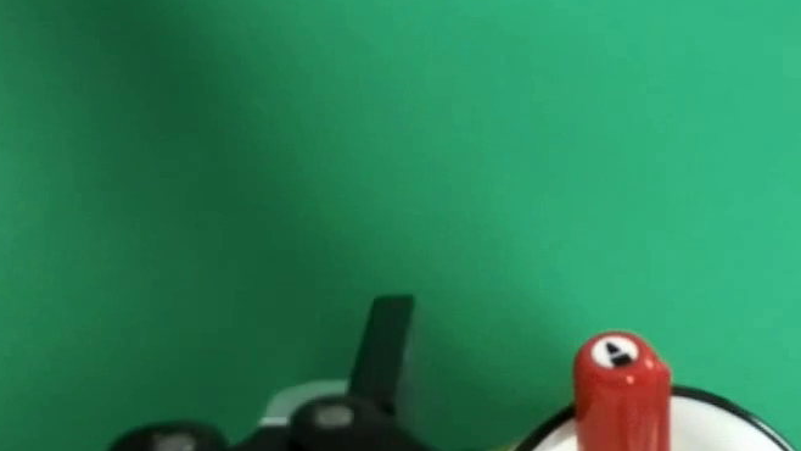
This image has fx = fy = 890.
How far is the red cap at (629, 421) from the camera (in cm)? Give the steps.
Physical size: about 1.8 cm
Endpoints: (576, 421), (668, 421)
Size in the image = 668 - 576 = 92 px
Depth = focal length * physical size / size in the image = 890 * 1.8 / 92 = 17.4 cm
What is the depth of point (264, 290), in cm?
25.9
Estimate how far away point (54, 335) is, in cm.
23.6
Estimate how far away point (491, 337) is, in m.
0.278
